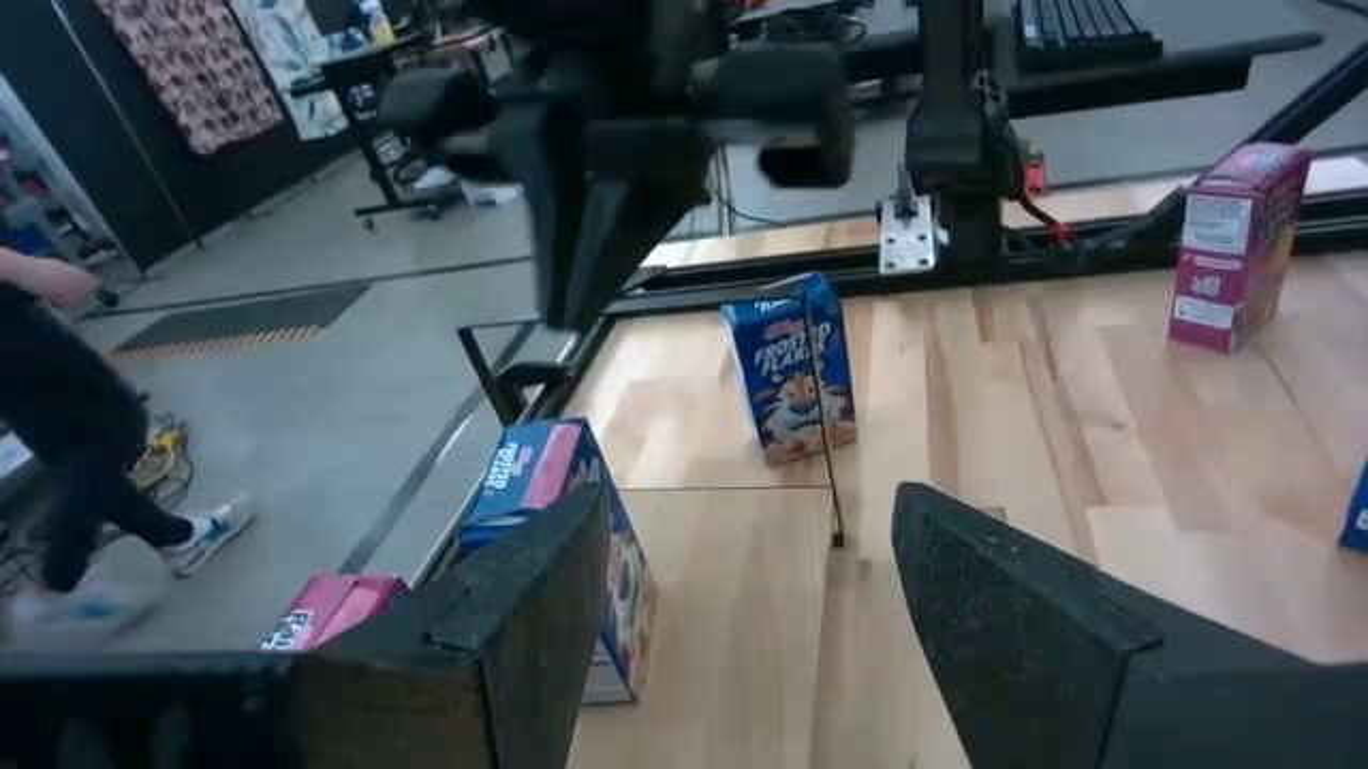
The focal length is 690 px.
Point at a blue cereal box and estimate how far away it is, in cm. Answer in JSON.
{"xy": [800, 391], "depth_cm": 47.5}
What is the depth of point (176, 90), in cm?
470.1
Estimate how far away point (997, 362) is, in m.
0.544
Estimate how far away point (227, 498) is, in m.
2.313
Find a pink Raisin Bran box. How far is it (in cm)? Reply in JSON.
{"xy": [1247, 193], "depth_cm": 43.1}
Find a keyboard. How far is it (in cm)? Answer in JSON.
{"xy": [1076, 33], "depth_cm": 91.0}
